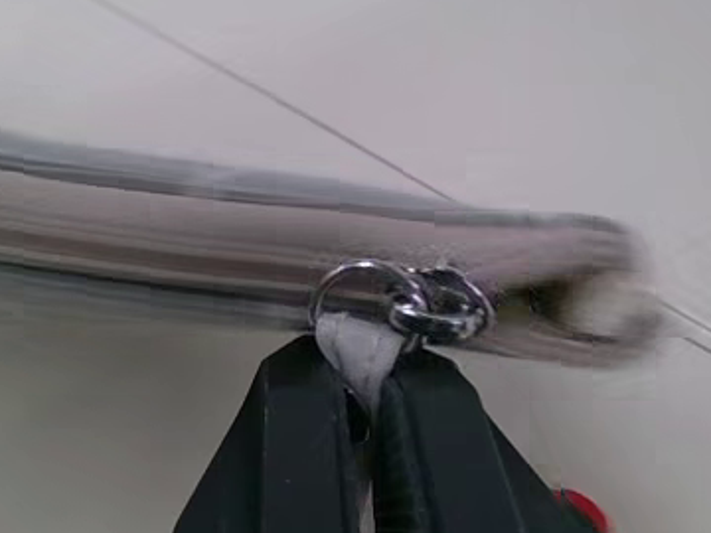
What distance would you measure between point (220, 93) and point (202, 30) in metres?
0.043

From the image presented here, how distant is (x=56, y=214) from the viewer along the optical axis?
3.35 inches

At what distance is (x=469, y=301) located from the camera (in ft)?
0.286

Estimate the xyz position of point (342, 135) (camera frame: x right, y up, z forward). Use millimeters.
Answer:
(-5, 45, 269)

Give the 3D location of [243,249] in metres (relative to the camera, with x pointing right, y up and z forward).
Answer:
(-0.013, 0.002, 0.089)

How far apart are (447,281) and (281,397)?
25 mm

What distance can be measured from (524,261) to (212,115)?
7.62 inches

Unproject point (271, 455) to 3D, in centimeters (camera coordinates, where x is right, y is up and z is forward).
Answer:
(-0.7, -1.6, 6.7)

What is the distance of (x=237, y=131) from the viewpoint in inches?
10.34

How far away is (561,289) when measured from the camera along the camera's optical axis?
9.6 centimetres

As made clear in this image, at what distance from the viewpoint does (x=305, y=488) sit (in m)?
0.064

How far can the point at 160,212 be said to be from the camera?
0.087 metres

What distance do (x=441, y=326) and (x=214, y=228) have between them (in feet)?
0.090

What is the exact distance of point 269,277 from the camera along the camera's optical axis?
0.089m

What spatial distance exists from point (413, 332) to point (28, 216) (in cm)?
4.5

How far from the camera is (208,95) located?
0.274 m

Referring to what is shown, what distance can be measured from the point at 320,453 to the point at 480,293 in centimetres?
2.9

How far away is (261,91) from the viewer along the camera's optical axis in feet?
0.922
